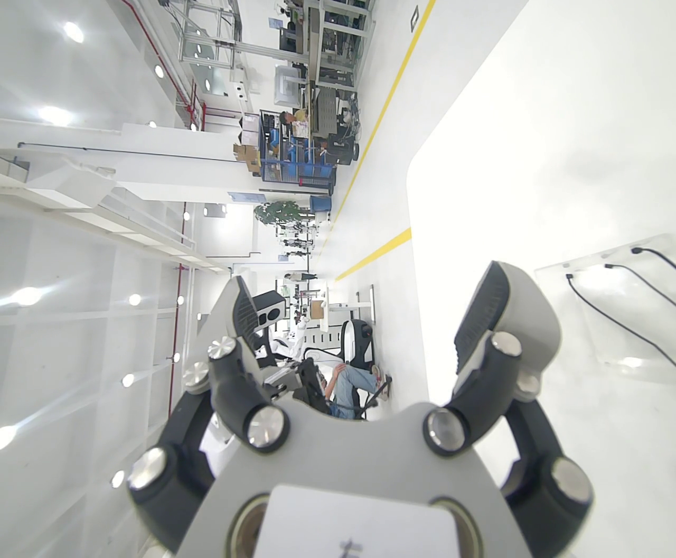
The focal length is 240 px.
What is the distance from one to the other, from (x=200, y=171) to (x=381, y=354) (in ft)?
15.58

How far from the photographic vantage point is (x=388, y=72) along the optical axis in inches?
95.05

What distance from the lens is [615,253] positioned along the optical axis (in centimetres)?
20.1

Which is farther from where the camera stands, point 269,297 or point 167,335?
point 167,335

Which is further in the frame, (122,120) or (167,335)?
(167,335)

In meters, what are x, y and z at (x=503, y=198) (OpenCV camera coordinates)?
(0.190, -0.081, 0.308)

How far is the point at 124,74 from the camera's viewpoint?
397.8 centimetres

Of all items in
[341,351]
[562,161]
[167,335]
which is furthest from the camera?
[167,335]

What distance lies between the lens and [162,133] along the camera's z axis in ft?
14.06

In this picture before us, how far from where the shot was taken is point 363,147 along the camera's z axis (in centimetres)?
332.9

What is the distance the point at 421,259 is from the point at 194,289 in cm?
759.7

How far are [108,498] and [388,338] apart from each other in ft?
18.02

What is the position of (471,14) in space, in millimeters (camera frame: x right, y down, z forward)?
(625, -1358, 1298)

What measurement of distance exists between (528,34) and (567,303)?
1.016ft

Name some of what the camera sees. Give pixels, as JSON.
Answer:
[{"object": "clear flat tray", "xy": [608, 337]}]

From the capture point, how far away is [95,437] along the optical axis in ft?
12.15

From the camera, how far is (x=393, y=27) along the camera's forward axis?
2301 millimetres

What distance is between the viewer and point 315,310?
9.908ft
